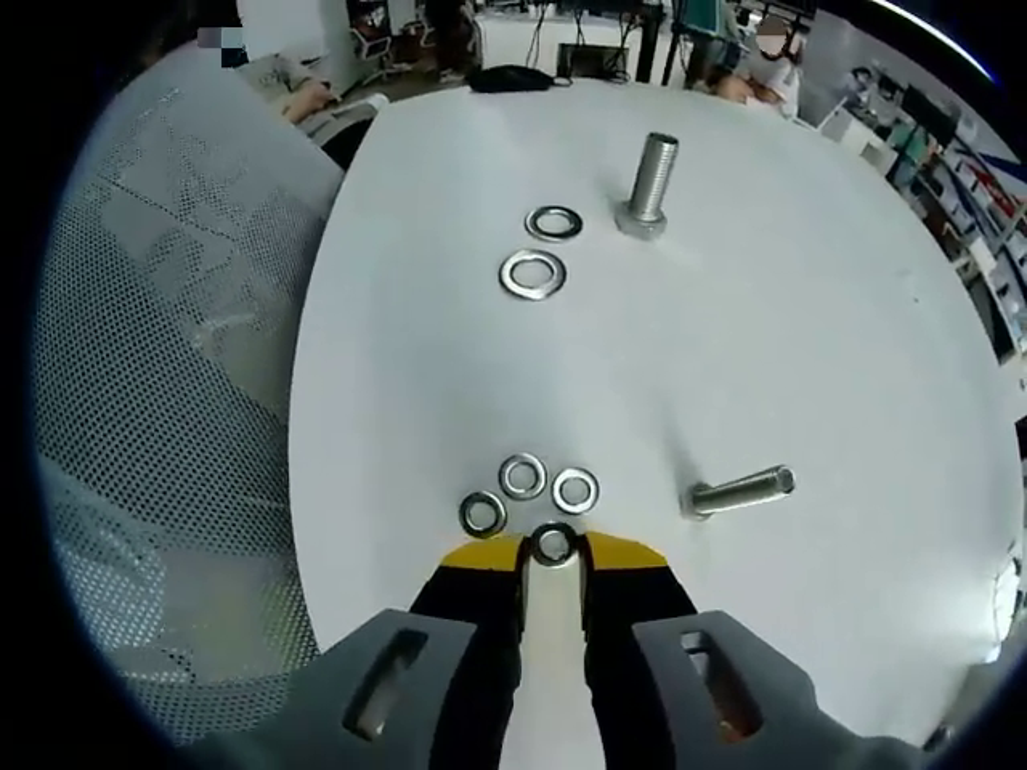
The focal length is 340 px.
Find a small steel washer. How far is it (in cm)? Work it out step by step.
Position in the image: (572, 474)
Endpoints: (552, 491), (597, 491)
Size in the image = 597 − 552 = 45 px
True size ≈ 1.9 cm
Distance = focal length × true size / size in the image = 340 × 1.9 / 45 = 14.4 cm
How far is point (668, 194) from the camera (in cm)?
21.9
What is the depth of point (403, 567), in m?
0.121
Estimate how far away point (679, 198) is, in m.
0.219
